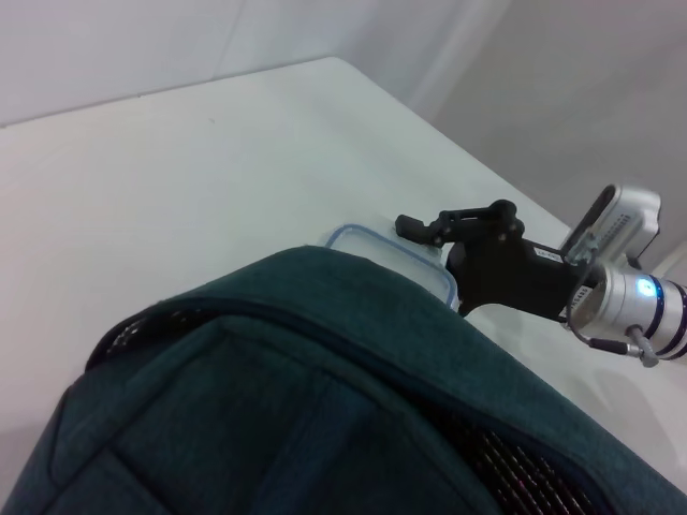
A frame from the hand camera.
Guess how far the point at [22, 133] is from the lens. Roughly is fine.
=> Roughly 18 inches.
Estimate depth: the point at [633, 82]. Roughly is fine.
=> Roughly 60 inches.
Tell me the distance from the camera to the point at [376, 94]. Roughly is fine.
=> Roughly 33 inches.
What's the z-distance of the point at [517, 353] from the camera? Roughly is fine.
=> Roughly 22 inches.
